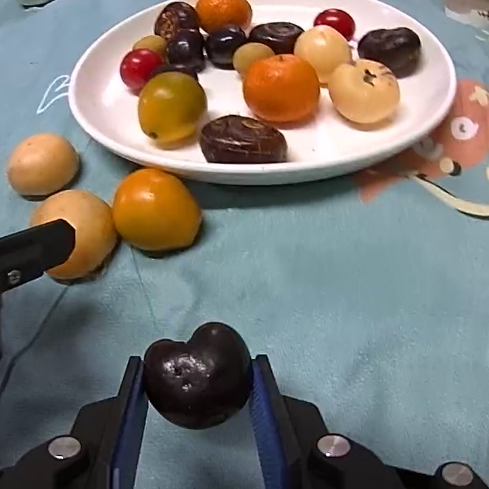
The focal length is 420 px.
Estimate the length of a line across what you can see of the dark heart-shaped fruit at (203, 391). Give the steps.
Physical size ~ 2.5 cm
Opposite edges: (185, 341), (216, 425)
Apparent size = sqrt((216 - 185)**2 + (425 - 341)**2) = 90 px
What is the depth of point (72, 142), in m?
0.265
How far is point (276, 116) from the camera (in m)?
0.222
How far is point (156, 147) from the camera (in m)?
0.233
